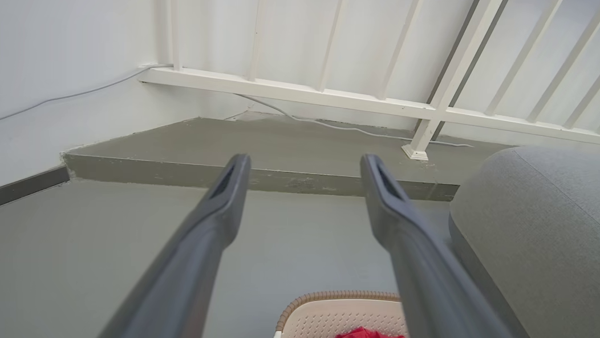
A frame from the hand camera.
the surface at (x=138, y=218) or the surface at (x=382, y=17) nearer to camera
The surface at (x=138, y=218) is in front.

Tell me how far into the scene the surface at (x=299, y=181) sits, measured from the camera.
Depth: 76.7 centimetres.

How far into the scene is the surface at (x=145, y=181), counting from the camera?
Depth: 69.4 centimetres.

Give the 3D distance separating the surface at (x=305, y=318) and the surface at (x=145, y=181).
51.6 centimetres

Quick one: depth of the surface at (x=56, y=114)?
55.1 centimetres from the camera.

Assess if the surface at (x=305, y=318) is at a larger distance from the camera than the surface at (x=509, y=230). (Y/N)
N.

I want to know how far the surface at (x=509, y=230) is from the surface at (x=299, y=181).
Estimated: 47.0 centimetres.

